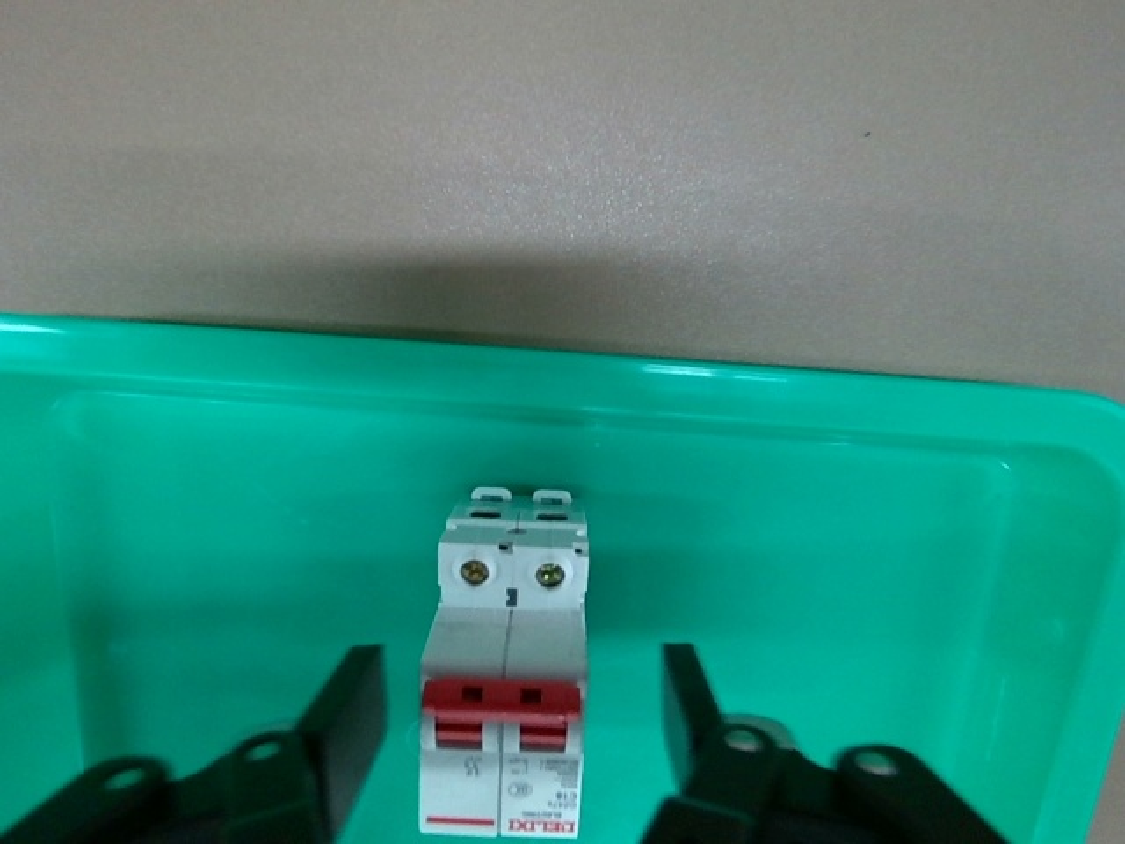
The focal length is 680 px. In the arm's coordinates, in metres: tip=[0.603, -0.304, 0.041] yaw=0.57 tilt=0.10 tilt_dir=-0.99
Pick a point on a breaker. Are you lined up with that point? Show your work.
Breaker: pixel (507, 713)
Spot straight below the gripper: (521, 672)
Error right in the picture ≈ -0.002 m
Error up in the picture ≈ 0.007 m (measured parallel to the ground, though from here the point appears below the landing spot)
Picture right, in the arm's axes = (cos(yaw), sin(yaw)) = (cos(0.57), sin(0.57)) = (0.842, 0.540)
Picture up, in the arm's axes = (-sin(yaw), cos(yaw)) = (-0.540, 0.842)
Move = error right × picture right + error up × picture up = -0.002 × (0.842, 0.540) + 0.007 × (-0.540, 0.842) = (-0.005, 0.005) m
Goal = tip + move = (0.603, -0.304) + (-0.005, 0.005) = (0.598, -0.299) m
Length of the move = √((-0.005)² + 0.005²) = 0.007 m
Lined up (within 0.02 m)? 0.007 < 0.02, so yes
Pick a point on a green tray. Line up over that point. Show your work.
Green tray: pixel (844, 405)
Spot straight below the gripper: (521, 672)
Error right in the picture ≈ 0.083 m
Error up in the picture ≈ 0.059 m
Picture right, in the arm's axes = (cos(yaw), sin(yaw)) = (cos(0.57), sin(0.57)) = (0.842, 0.540)
Picture up, in the arm's axes = (-sin(yaw), cos(yaw)) = (-0.540, 0.842)
Move = error right × picture right + error up × picture up = 0.083 × (0.842, 0.540) + 0.059 × (-0.540, 0.842) = (0.038, 0.094) m
Goal = tip + move = (0.603, -0.304) + (0.038, 0.094) = (0.641, -0.210) m
Length of the move = √(0.038² + 0.094²) = 0.101 m
Already lined up (within 0.02 m)? 0.101 ≥ 0.02, so no
